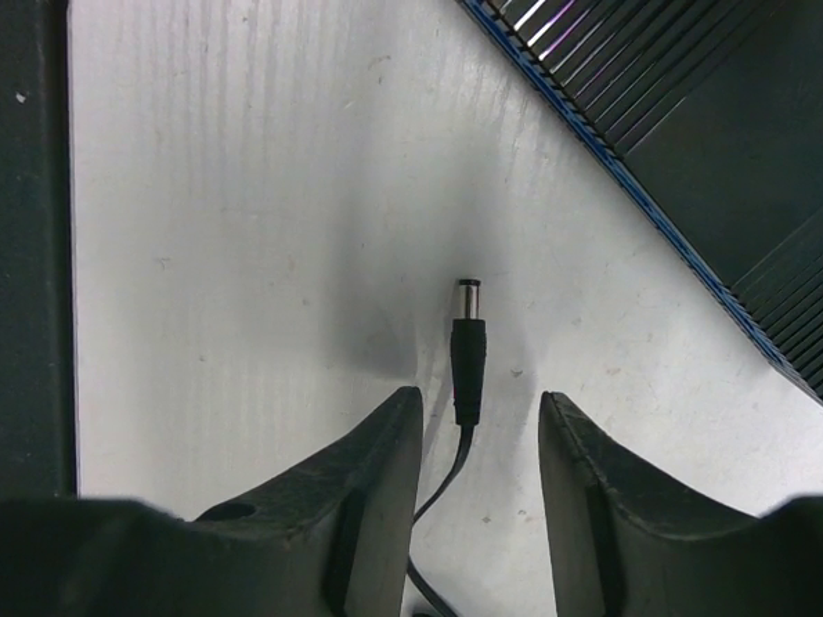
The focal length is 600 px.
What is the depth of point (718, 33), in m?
0.106
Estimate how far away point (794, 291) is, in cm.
13.2
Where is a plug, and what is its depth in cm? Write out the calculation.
Location: (468, 328)
Endpoints: (468, 280), (468, 426)
Apparent span = 426 − 280 = 146 px
Actual span ≈ 3.6 cm
Depth = focal length × actual span ÷ apparent span = 600 × 3.6 ÷ 146 = 14.8 cm
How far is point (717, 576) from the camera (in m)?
0.043
